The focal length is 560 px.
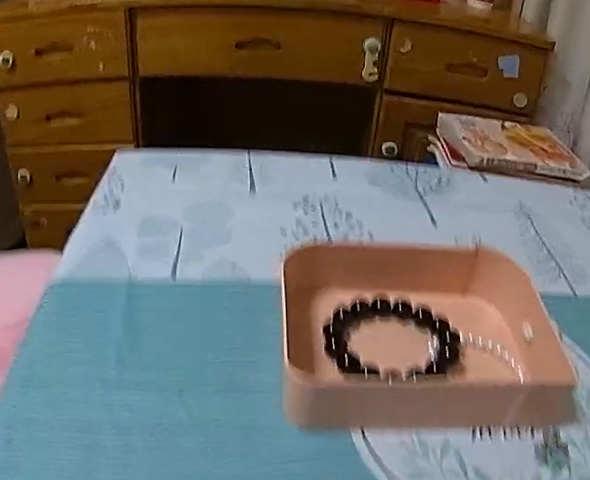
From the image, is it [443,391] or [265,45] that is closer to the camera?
[443,391]

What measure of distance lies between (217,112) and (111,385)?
1.135 m

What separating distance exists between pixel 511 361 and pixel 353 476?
14.9 centimetres

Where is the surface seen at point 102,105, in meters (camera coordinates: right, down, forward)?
(-0.404, -0.300, 1.127)

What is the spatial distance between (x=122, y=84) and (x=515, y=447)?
1.037 metres

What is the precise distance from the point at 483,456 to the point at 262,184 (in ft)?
1.087

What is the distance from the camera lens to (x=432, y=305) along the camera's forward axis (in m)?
0.411

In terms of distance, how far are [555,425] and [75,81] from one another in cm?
109.1

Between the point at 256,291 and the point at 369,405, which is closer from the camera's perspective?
the point at 369,405

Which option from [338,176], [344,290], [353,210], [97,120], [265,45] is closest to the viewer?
[344,290]

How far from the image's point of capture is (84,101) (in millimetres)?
1116

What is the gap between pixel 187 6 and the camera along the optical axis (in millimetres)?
1016

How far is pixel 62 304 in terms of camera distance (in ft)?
1.278

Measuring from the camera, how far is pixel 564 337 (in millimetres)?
397

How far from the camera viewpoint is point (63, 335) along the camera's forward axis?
36.5 cm

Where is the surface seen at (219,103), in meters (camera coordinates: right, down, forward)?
(-0.185, -0.347, 1.368)

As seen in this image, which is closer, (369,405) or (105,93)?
(369,405)

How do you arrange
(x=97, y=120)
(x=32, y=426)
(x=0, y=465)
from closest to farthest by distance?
1. (x=0, y=465)
2. (x=32, y=426)
3. (x=97, y=120)

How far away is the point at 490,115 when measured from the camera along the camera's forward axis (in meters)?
1.124

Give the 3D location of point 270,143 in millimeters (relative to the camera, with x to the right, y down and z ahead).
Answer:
(-62, -259, 1473)

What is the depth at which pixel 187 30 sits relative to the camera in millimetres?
1042

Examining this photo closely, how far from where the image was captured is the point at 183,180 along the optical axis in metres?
0.538

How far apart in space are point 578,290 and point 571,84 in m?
0.764
